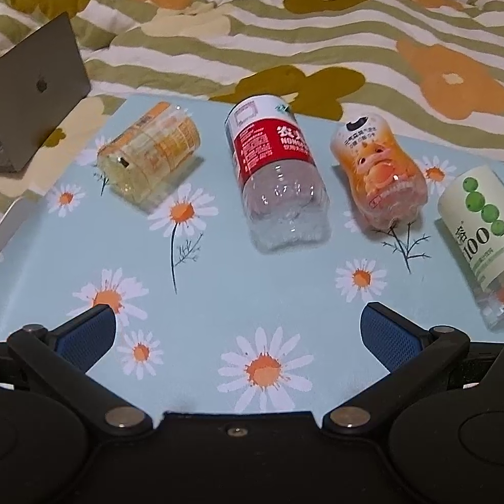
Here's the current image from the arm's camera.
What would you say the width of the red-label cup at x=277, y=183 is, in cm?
6.0
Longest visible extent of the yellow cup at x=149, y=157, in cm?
9.4
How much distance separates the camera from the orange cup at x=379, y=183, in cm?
26.5
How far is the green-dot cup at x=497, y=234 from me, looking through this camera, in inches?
8.8
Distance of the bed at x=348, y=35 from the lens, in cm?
77.1
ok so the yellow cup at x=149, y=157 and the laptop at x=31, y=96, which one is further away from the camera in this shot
laptop
